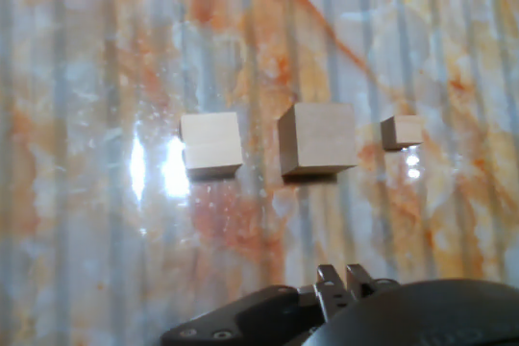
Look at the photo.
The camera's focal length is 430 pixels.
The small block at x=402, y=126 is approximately 1.6 inches in width.
